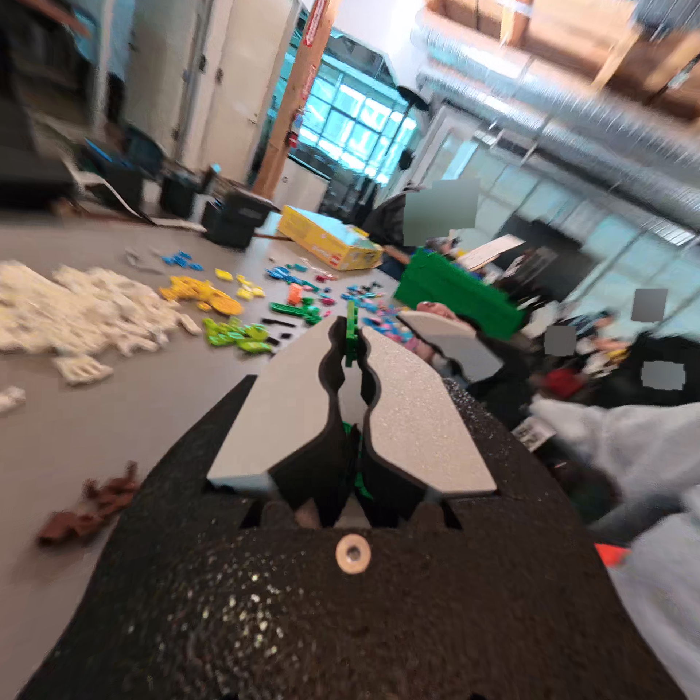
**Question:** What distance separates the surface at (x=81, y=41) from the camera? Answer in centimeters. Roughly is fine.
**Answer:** 288 centimeters

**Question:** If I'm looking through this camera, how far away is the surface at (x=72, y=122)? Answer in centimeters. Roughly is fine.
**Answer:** 302 centimeters

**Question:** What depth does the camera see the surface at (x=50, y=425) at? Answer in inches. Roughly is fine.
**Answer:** 6 inches

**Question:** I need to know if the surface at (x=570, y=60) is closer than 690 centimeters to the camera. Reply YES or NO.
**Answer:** YES

